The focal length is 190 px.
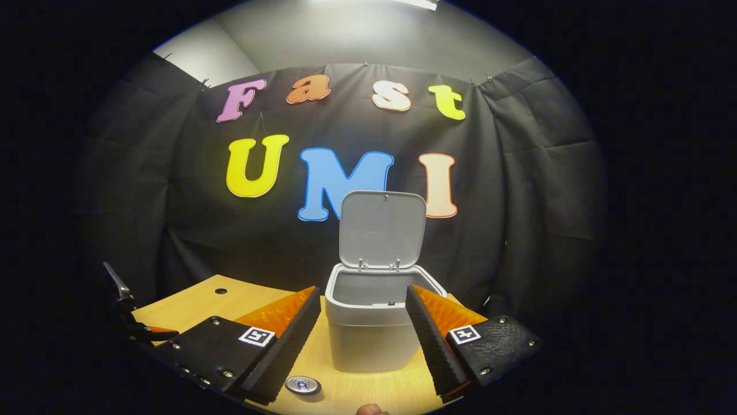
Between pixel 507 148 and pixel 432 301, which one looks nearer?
pixel 432 301

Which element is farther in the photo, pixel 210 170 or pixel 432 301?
pixel 210 170

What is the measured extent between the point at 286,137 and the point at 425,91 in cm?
69.5

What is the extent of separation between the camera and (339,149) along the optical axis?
2.148ft

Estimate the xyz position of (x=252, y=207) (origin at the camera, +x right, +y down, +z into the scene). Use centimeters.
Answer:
(-44.8, -2.1, 63.6)

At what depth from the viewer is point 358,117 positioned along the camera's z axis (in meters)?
0.66

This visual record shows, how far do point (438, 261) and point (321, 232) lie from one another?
1.623 feet

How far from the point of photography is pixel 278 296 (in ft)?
1.86

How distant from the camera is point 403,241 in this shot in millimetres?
423

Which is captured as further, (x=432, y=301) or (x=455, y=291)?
(x=455, y=291)

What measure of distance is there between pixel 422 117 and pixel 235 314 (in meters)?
1.10

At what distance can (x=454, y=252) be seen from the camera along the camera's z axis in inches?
27.96

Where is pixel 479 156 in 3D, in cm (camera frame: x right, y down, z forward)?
(52.3, -28.8, 68.5)

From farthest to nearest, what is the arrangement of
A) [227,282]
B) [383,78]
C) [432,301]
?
[383,78], [227,282], [432,301]

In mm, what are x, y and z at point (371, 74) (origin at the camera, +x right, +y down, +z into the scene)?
(32, -763, 659)

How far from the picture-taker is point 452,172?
691mm

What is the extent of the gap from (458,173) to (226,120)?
1146mm

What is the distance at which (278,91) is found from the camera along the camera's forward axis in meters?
0.63

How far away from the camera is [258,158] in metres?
0.64

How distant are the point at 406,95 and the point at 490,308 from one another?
1277 mm

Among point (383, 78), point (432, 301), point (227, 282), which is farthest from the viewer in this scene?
point (383, 78)

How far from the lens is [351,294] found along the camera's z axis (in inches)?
16.29

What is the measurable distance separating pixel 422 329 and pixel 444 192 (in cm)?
68.4
